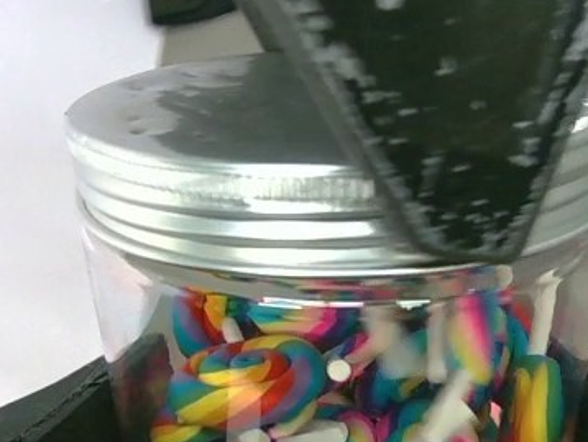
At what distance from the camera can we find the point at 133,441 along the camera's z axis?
0.101 metres

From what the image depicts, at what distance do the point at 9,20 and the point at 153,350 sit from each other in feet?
1.777

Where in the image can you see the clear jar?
[337, 345]

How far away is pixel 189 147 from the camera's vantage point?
0.237 feet

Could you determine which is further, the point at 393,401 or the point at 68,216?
the point at 68,216

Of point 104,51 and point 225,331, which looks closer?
point 225,331

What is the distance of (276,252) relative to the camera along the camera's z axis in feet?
0.225

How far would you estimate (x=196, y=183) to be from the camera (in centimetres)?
6.9

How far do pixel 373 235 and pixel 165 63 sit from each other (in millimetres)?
629

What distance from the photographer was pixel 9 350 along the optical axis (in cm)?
55.3

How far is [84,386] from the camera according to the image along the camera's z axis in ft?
0.358

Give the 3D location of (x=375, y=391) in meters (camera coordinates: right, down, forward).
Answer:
(0.010, 0.021, 0.078)

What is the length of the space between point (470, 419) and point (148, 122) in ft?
0.185

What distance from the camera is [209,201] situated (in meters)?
0.069

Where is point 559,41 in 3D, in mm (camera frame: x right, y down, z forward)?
(22, -15, 54)

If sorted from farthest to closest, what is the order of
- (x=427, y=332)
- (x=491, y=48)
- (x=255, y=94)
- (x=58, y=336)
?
(x=58, y=336), (x=255, y=94), (x=427, y=332), (x=491, y=48)

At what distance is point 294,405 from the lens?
79 mm

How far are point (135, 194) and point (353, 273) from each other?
0.026m
